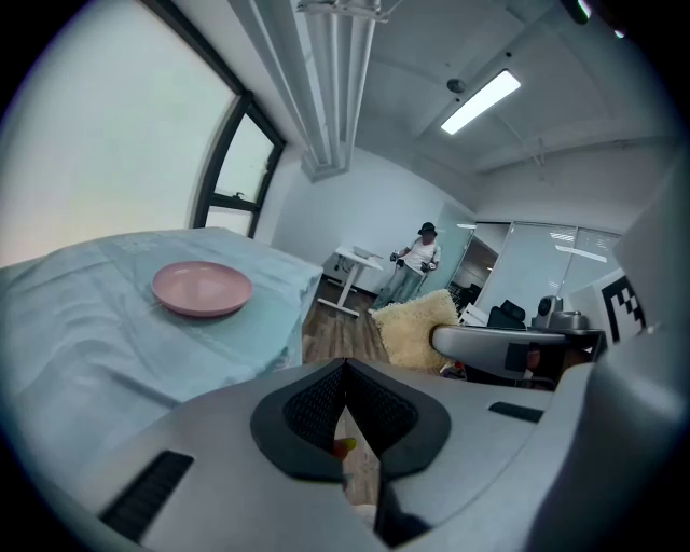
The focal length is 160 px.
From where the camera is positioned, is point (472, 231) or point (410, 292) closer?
point (410, 292)

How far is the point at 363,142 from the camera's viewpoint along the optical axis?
2.418m

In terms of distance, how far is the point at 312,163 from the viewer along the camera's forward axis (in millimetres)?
2206

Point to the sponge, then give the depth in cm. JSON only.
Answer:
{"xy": [418, 326], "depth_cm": 13.6}

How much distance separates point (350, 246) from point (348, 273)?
50.9cm

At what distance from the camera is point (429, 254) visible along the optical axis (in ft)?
7.124

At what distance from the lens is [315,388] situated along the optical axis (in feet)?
0.229

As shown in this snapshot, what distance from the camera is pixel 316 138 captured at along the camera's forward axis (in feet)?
5.549

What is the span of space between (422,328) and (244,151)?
6.058 ft

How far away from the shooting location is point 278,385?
6.6 centimetres

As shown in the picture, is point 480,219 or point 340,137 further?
point 480,219

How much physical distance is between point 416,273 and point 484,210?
7.518 feet

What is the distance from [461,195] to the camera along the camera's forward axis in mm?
2667

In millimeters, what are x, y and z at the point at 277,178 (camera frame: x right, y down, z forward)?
(-793, -1205, 1711)

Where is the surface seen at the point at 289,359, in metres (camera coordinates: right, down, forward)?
(-0.133, 0.202, 0.367)

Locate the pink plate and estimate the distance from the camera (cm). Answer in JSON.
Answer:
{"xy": [203, 288], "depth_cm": 34.6}

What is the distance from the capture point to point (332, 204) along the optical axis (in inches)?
106.83

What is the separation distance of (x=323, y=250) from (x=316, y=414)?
2946 mm

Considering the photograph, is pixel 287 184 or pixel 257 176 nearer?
pixel 257 176
